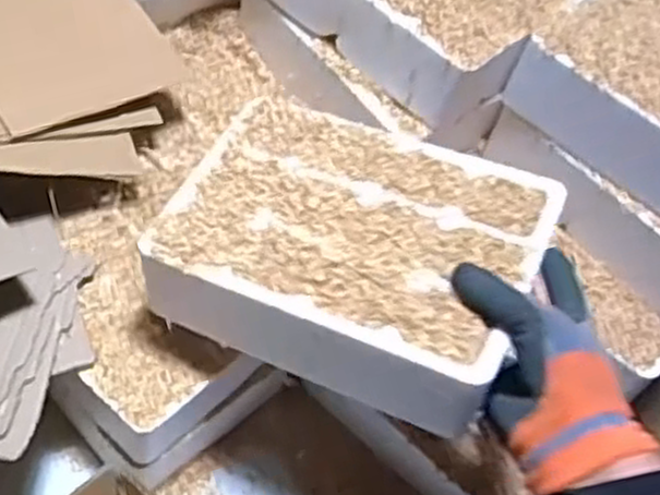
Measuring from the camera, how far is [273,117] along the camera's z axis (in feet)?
2.096

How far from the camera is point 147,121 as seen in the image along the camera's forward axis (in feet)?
2.384

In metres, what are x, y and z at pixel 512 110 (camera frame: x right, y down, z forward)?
(0.146, -0.114, 0.748)

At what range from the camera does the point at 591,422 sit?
476 millimetres

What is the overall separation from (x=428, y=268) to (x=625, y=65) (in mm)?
264

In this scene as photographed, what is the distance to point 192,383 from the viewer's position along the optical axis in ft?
2.028

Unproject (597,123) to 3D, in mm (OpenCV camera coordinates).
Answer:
(200, -94, 701)

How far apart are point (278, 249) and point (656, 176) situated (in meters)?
0.315

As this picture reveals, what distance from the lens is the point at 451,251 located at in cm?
56.8

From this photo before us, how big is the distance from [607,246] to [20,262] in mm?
485

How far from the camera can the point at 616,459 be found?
0.469 metres

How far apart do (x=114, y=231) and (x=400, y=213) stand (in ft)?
0.813

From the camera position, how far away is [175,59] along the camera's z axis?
788 millimetres

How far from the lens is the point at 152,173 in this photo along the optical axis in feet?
2.388

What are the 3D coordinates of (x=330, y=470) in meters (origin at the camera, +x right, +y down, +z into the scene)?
(-0.004, 0.204, 0.763)

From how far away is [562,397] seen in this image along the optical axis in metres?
0.480

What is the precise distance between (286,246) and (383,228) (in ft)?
0.218

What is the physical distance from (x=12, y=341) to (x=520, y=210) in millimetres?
371
